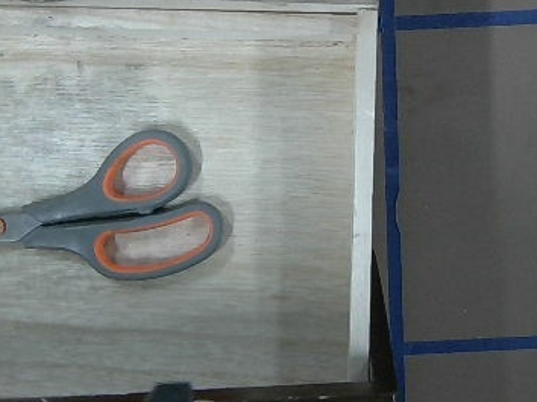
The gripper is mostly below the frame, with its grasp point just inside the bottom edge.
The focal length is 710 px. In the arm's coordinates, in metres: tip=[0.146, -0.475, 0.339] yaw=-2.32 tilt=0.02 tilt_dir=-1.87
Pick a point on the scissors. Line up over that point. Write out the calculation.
Scissors: pixel (113, 222)
Spot straight below the gripper: (373, 224)
Error right in the picture ≈ -0.135 m
Error up in the picture ≈ -0.003 m
Picture right, in the arm's axes = (cos(yaw), sin(yaw)) = (cos(-2.32), sin(-2.32)) = (-0.681, -0.732)
Picture up, in the arm's axes = (-sin(yaw), cos(yaw)) = (0.732, -0.681)
Move = error right · picture right + error up · picture up = -0.135 · (-0.681, -0.732) + (-0.003) · (0.732, -0.681) = (0.090, 0.101) m
New position = tip + move = (0.146, -0.475) + (0.090, 0.101) = (0.236, -0.374) m
Length of the move = √(0.090² + 0.101²) = 0.135 m
Lined up before the move (within 0.02 m)? 0.135 ≥ 0.02, so no
